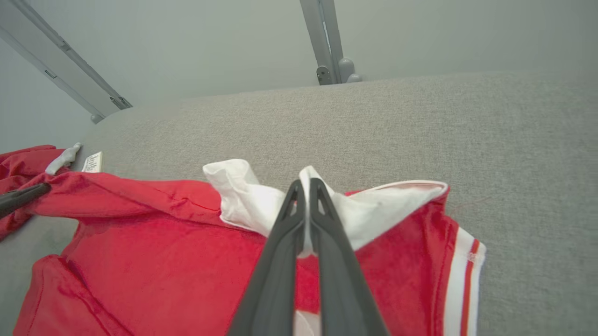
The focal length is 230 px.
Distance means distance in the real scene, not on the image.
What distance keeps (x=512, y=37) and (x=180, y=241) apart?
69.3 centimetres

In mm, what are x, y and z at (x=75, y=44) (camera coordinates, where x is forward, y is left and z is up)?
(845, 862, 477)

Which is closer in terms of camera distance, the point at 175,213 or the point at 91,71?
the point at 175,213

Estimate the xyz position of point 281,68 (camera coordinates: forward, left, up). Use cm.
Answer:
(67.9, 4.9, 29.0)

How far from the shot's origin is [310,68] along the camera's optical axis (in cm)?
65.2

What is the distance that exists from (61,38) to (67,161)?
0.82 meters

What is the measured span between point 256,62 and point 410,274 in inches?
27.11

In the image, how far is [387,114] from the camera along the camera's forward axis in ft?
0.86

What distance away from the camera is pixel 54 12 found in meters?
0.74

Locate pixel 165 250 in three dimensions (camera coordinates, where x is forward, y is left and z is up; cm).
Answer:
(22.8, 13.3, -8.4)

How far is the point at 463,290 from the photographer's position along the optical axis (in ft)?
0.45

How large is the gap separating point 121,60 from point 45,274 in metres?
0.90

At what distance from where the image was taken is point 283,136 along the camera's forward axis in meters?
0.28

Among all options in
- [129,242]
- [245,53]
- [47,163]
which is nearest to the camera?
[129,242]

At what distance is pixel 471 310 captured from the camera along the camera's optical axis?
0.439 ft

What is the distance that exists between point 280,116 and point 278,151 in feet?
0.23

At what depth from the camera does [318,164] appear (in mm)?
238

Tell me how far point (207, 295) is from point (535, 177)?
0.28 m

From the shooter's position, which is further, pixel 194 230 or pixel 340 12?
pixel 340 12

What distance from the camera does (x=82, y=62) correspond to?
91.6 centimetres

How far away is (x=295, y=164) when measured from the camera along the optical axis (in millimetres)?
248

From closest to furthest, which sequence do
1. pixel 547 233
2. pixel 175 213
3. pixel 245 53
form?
pixel 547 233, pixel 175 213, pixel 245 53

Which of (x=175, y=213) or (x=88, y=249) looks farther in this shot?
(x=88, y=249)
